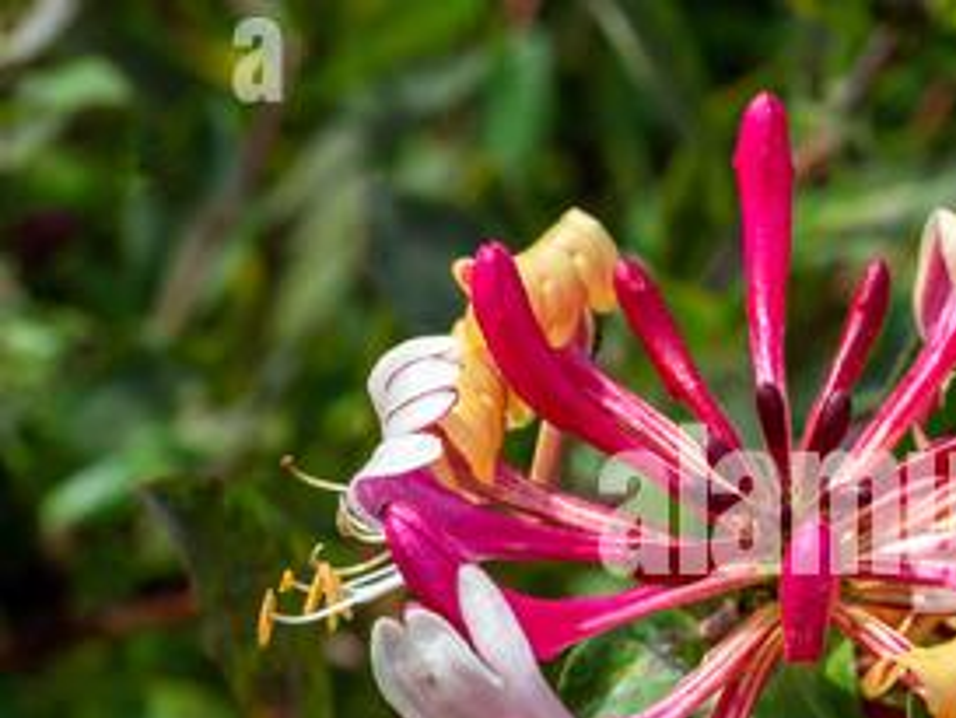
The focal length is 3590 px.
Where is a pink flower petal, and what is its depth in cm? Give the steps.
Position in the image: (768, 243)
Opposite edges: (761, 96), (775, 453)
Size in the image = sqrt((775 - 761)**2 + (453 - 96)**2) = 357 px
Physical size ~ 3.3 cm
Distance from the camera = focal length * physical size / size in the image = 3590 * 3.3 / 357 = 33.2 cm
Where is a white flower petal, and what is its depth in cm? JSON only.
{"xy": [463, 702], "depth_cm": 30.0}
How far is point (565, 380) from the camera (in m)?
0.325
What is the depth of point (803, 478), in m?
0.327
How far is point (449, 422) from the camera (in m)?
0.319
